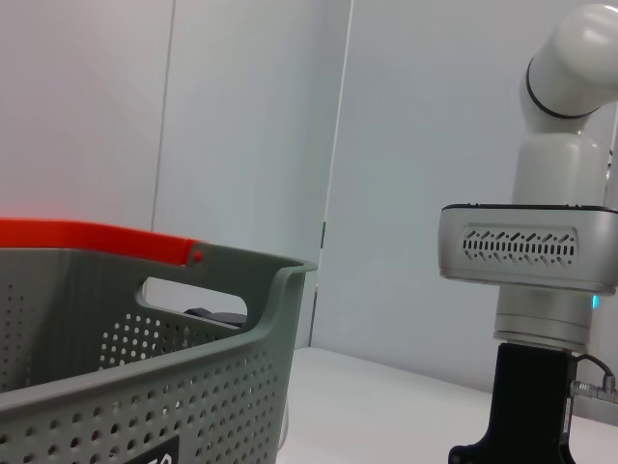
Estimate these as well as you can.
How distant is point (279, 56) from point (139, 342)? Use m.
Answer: around 0.445 m
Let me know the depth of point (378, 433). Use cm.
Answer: around 63.8 cm
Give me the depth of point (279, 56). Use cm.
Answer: around 78.2 cm
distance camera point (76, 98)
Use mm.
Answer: around 520 mm
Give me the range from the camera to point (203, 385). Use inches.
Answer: around 12.0 in
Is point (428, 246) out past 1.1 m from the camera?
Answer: no
